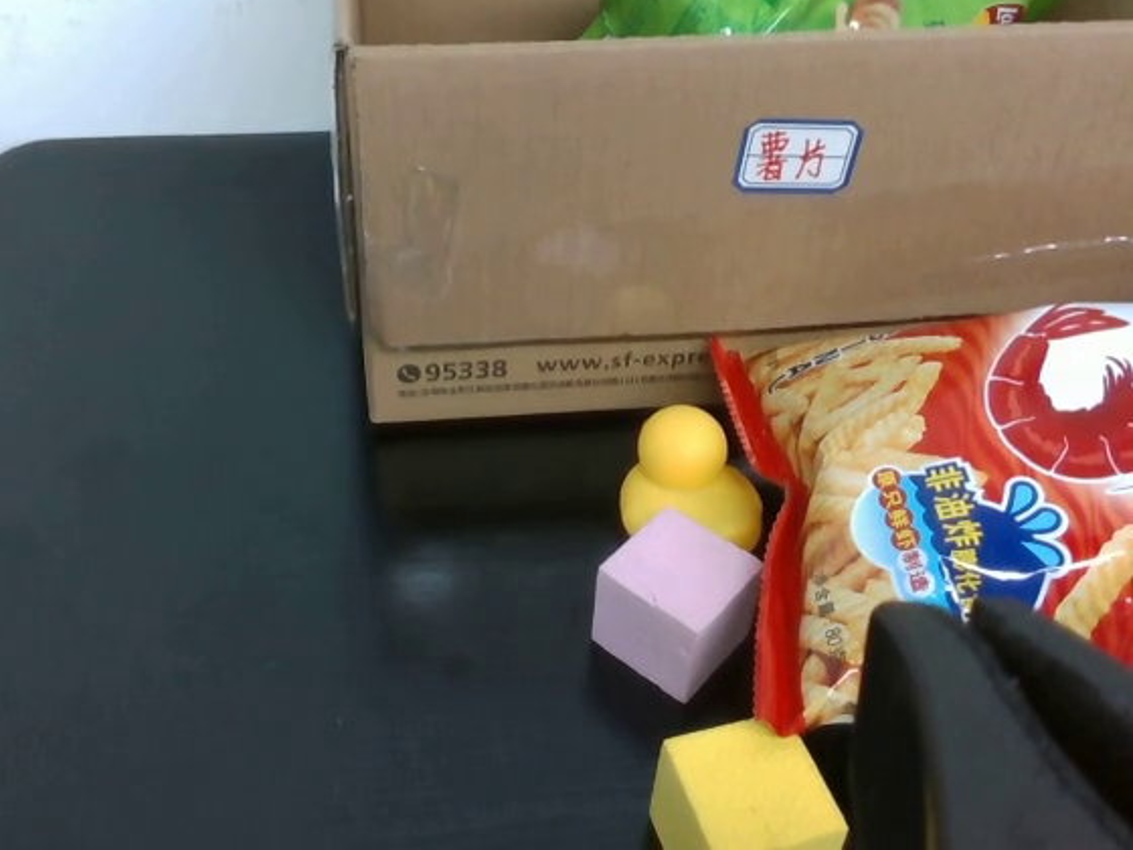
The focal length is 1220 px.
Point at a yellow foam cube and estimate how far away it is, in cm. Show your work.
Location: (741, 790)
Opposite edges: (654, 785), (826, 785)
Span in pixels = 826 − 654 = 172 px
Actual span ≈ 4.5 cm
Depth = focal length × actual span ÷ span in pixels = 1220 × 4.5 ÷ 172 = 31.9 cm
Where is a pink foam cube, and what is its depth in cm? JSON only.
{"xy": [676, 600], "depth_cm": 36.1}
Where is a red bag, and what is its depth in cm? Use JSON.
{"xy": [974, 468], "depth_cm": 33.8}
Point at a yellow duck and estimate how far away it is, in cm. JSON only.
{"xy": [688, 472], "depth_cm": 40.4}
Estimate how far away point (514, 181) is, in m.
0.385
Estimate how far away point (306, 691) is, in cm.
37.4
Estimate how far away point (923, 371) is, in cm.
36.7
